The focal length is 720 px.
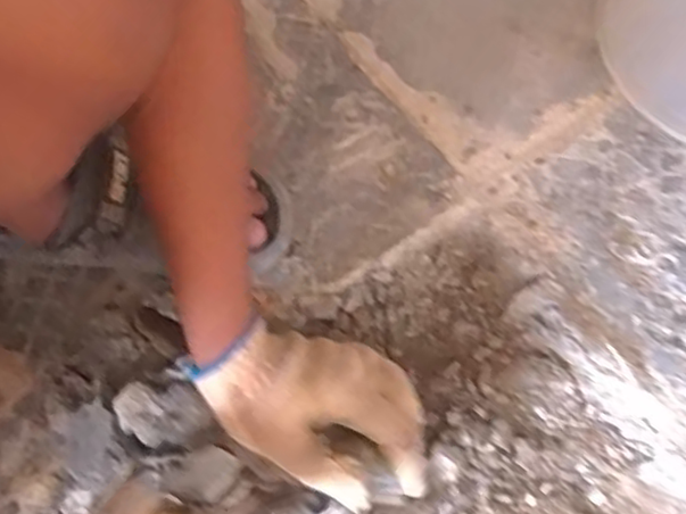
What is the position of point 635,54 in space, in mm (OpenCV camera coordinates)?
(262, -182, 639)

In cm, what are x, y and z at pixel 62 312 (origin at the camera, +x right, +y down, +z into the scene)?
(-22.7, 4.5, 58.9)

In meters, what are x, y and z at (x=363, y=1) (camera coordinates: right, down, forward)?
(0.020, -0.250, 0.704)

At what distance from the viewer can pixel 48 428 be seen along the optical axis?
21.85 inches

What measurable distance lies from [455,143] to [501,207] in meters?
0.073

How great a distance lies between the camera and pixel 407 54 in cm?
67.9

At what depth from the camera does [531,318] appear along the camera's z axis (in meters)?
0.581

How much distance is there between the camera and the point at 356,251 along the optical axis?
0.597 meters

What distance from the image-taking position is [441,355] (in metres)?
0.587

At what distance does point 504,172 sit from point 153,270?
0.310 meters

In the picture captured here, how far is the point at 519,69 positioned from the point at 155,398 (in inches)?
16.93

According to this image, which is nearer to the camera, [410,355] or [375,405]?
[375,405]

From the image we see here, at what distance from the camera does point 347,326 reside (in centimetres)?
58.6

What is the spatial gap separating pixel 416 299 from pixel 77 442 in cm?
28.2

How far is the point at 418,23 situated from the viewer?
69.5 cm

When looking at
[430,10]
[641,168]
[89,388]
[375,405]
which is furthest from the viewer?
[430,10]

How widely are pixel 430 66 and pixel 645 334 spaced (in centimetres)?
30.7

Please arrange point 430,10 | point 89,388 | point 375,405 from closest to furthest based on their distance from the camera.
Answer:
point 375,405 < point 89,388 < point 430,10

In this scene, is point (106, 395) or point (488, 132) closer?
point (106, 395)

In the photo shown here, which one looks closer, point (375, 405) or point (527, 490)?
point (375, 405)

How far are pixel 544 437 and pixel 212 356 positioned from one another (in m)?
0.269

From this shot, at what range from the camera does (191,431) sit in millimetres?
512

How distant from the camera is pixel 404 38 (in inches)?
27.02
